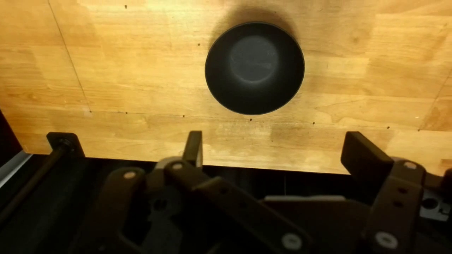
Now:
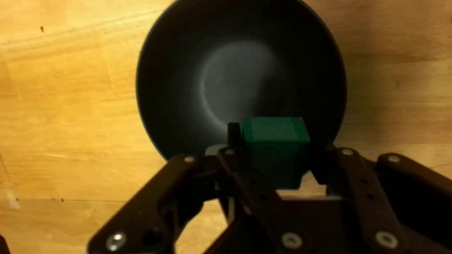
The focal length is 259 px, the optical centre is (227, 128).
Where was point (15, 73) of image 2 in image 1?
[99, 30]
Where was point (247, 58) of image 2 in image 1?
[257, 45]
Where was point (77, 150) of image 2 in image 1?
[142, 84]
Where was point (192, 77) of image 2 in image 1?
[226, 52]
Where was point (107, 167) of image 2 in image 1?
[161, 95]
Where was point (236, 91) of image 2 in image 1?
[248, 62]
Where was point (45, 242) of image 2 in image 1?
[110, 137]
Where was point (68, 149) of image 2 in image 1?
[135, 83]
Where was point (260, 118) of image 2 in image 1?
moved
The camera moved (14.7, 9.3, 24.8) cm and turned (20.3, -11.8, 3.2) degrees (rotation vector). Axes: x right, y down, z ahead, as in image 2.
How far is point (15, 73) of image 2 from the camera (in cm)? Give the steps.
In image 1: (99, 30)
Lens distortion: small
Without the rotation = (99, 30) rotated by (-20.3, 11.8, -3.2) degrees = (164, 135)
Parallax in x = 164 - 15 = 149 px
Pixels from centre = 164 - 227 = -63 px
Depth = (focal length * move right - pixels from centre * move ahead) / parallax = (259 * 14.7 - (-63) * 24.8) / 149 = (3807.3 - (-1562.4)) / 149 = 5369.7 / 149 = 36.0 cm
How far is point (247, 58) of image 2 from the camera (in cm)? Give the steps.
In image 1: (257, 45)
Lens distortion: small
Without the rotation = (257, 45) rotated by (-20.3, 11.8, -3.2) degrees = (309, 135)
Parallax in y = 135 - 58 = 77 px
Pixels from centre = 135 - 128 = 7 px
Depth = (focal length * move down - pixels from centre * move ahead) / parallax = (259 * 9.3 - 7 * 24.8) / 77 = (2408.7 - 173.6) / 77 = 2235.1 / 77 = 29.0 cm
